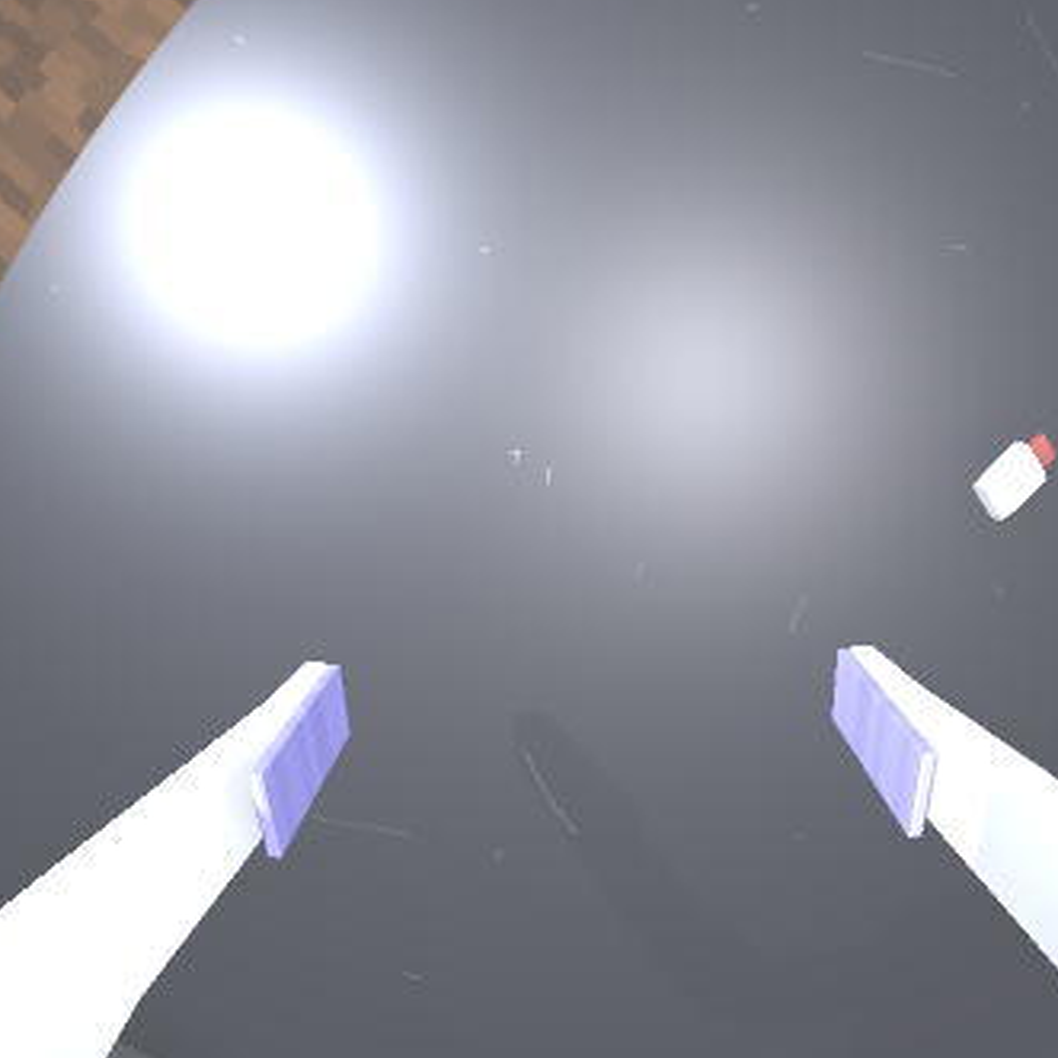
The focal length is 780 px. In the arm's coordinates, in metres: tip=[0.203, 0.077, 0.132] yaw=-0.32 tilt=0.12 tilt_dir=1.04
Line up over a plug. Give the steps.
Plug: at (1014, 477)
Spot straight below the gripper: (581, 616)
Offset right in the image ~ 0.111 m
Offset up in the image ~ 0.028 m
Image right, in the arm's axes = (cos(yaw), sin(yaw)) = (cos(-0.32), sin(-0.32)) = (0.949, -0.315)
Image up, in the arm's axes = (-sin(yaw), cos(yaw)) = (0.315, 0.949)
Move = offset right * image right + offset up * image up = 0.111 * (0.949, -0.315) + 0.028 * (0.315, 0.949) = (0.114, -0.008) m
New position = tip + move = (0.203, 0.077) + (0.114, -0.008) = (0.317, 0.069) m
Length of the move = sqrt(0.114**2 + (-0.008)**2) = 0.114 m
Already lined up (within 0.02 m)? 0.114 >= 0.02, so no
